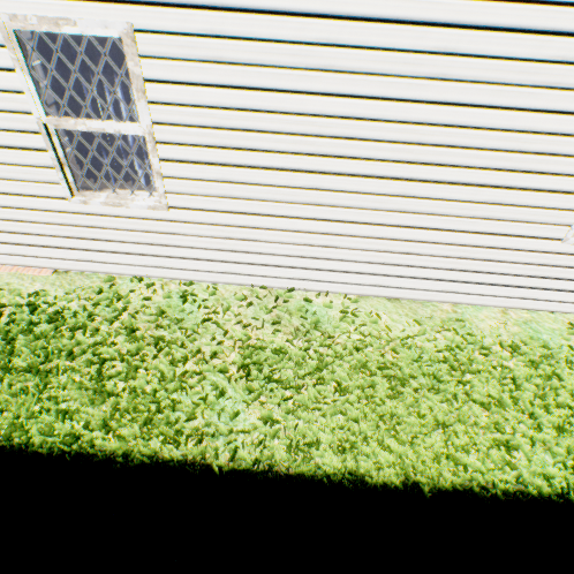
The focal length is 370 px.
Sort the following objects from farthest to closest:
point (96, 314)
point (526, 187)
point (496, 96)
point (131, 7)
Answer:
point (96, 314)
point (526, 187)
point (496, 96)
point (131, 7)

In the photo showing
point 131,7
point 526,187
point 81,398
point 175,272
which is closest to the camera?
point 131,7

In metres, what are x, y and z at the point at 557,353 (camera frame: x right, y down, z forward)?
(2.86, 0.70, 3.90)

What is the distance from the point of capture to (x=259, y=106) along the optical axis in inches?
119

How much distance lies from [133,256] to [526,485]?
4.30 metres

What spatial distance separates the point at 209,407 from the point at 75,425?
3.49ft

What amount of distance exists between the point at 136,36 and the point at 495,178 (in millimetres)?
3173

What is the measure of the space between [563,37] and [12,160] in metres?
4.70

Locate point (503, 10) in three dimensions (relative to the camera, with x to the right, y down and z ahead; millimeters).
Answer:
(1471, -1878, 2494)

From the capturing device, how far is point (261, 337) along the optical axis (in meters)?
3.88

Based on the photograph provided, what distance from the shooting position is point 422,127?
305cm

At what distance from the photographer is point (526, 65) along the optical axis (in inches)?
106

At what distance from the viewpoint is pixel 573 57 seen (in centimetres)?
264

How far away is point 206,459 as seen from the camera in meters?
2.77

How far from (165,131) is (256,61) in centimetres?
100

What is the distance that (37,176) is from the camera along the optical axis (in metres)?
3.63

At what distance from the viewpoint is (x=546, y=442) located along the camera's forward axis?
10.2 feet

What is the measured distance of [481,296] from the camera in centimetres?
428

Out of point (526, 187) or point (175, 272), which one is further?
point (175, 272)

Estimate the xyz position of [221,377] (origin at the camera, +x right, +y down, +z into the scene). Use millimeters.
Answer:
(-605, 842, 3437)

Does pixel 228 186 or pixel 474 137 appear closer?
pixel 474 137

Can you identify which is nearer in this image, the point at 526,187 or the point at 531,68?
the point at 531,68

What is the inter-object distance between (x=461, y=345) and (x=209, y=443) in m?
2.75
